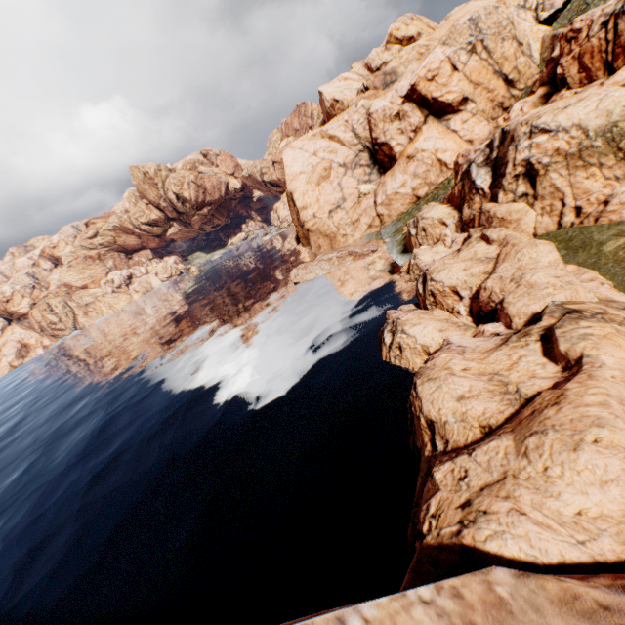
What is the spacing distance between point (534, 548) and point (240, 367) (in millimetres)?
26691

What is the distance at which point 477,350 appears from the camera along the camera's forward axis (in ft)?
45.4

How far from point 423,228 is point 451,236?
3.58 m

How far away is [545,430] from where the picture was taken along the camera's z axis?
766 centimetres

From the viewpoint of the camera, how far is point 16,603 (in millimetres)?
16984

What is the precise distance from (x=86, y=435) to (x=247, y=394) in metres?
20.4

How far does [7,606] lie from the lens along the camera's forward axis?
17.0m

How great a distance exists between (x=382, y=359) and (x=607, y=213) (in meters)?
15.8

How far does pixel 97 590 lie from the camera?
15445 mm

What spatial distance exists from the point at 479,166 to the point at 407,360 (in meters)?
18.6

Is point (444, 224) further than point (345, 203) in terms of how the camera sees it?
No

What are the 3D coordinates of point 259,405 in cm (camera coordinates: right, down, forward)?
(-394, 691, 2316)

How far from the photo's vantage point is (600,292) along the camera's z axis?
14.1 metres

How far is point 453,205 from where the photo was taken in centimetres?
3045

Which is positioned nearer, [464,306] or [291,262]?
[464,306]

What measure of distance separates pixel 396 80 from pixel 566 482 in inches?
2787

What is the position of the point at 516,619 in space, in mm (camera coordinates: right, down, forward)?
(2952, 4453, 4531)

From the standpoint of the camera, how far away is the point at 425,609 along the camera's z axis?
4.97 meters

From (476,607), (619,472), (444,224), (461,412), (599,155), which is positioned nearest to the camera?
(476,607)

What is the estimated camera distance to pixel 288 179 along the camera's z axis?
61.0 m

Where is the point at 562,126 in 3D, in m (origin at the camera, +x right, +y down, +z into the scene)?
(16.07, -11.98, 20.12)

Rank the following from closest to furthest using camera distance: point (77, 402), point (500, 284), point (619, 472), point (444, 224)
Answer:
1. point (619, 472)
2. point (500, 284)
3. point (444, 224)
4. point (77, 402)
